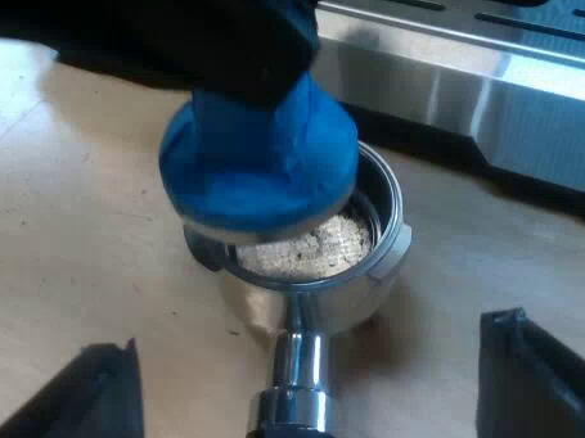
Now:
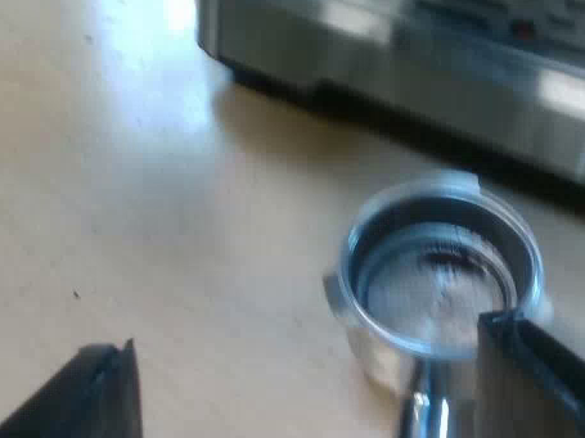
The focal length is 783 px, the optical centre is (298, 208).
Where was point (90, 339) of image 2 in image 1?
out of view
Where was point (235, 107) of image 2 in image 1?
[61, 85]
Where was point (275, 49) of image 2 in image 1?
hidden
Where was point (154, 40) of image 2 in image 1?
out of view
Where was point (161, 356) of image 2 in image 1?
out of view
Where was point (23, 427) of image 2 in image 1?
on the gripper
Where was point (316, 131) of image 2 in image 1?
[150, 103]
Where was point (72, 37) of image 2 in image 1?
out of view
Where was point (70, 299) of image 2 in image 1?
out of view
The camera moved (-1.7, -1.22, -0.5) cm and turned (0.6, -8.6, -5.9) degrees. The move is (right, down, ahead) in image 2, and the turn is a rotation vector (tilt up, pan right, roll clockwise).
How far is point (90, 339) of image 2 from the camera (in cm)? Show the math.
Same point in image 1: out of view, so can't triangulate
Depth by eye ~ 30.1 cm
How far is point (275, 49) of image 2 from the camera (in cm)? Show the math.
Same point in image 1: hidden, so can't triangulate
Depth by eye ~ 37.4 cm
